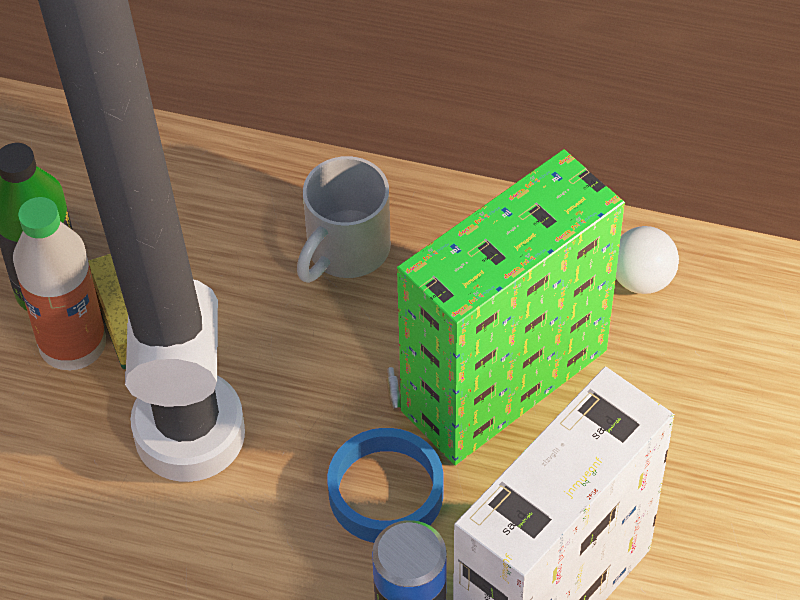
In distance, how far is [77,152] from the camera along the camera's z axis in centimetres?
189.1

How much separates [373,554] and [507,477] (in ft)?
0.40

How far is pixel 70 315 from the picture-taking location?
1.70 metres

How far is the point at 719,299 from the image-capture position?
5.880 feet

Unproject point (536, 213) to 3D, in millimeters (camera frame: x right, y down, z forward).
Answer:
(102, -65, 1587)

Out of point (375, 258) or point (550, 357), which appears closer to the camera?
point (550, 357)

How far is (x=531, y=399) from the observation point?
1723 mm

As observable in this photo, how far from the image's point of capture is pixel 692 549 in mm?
1661

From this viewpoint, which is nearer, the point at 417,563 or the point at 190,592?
the point at 417,563

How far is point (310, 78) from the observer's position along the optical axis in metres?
2.85

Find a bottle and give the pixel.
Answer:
(58, 288)

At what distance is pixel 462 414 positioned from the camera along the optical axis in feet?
5.41

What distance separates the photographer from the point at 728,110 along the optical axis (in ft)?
9.20

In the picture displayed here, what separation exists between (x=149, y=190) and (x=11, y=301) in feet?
1.39

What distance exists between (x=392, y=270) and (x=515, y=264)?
0.881ft

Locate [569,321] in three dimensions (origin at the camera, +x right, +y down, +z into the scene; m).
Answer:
(0.133, 0.017, 1.671)

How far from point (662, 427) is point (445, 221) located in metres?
0.42
